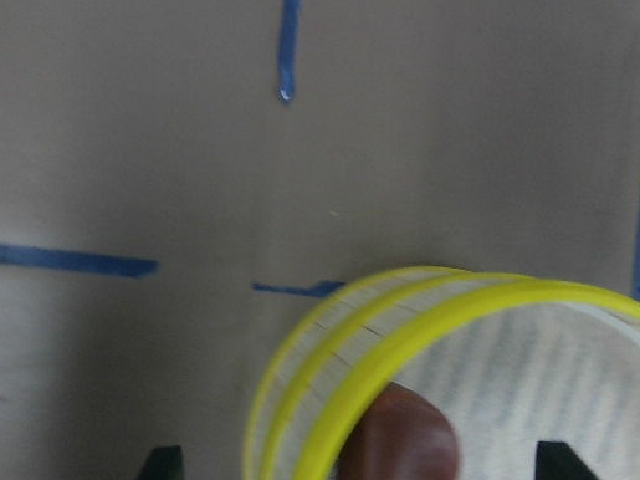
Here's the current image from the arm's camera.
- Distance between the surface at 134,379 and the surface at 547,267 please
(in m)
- 0.262 m
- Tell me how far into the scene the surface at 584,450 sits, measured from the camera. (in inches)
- 11.9 in
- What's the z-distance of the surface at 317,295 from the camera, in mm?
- 343 mm
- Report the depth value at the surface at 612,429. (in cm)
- 30.1 cm
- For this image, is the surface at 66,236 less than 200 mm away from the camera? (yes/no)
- No
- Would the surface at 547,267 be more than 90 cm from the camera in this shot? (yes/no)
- No
